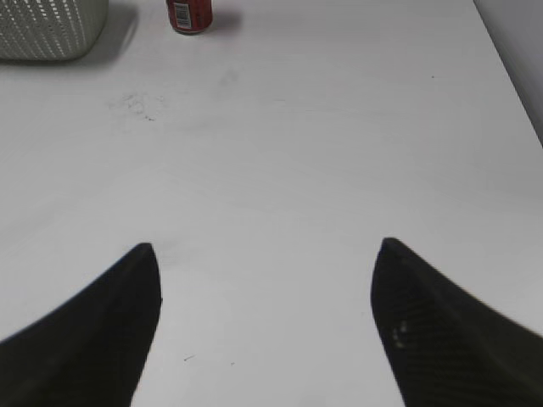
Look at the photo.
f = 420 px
[request] Estimate the distance that separates the spot at pixel [506, 86] and the basket seen at [47, 29].
[reply] roughly 50.0cm
[request] Quick one: how much further out is the spot at pixel [159, 19] than the spot at pixel [435, 127]?
[reply] roughly 11.1cm
[request] Less than 30cm from the camera: is that where the basket seen at [47, 29] is? Yes or no?
[reply] no
